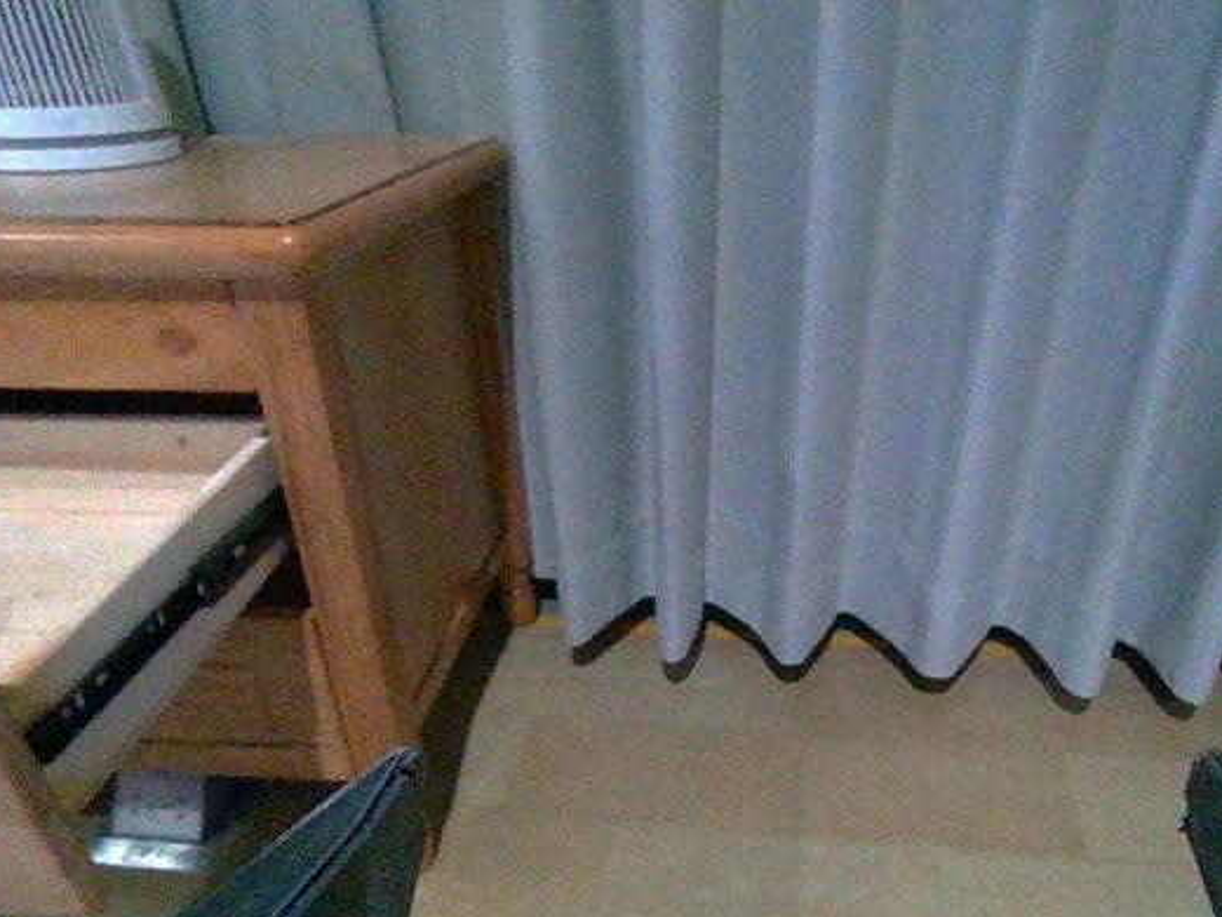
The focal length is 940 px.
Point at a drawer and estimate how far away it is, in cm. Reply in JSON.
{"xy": [116, 339], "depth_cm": 49.3}
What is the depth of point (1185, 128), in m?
0.684
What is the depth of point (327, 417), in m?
0.516
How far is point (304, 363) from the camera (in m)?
0.498
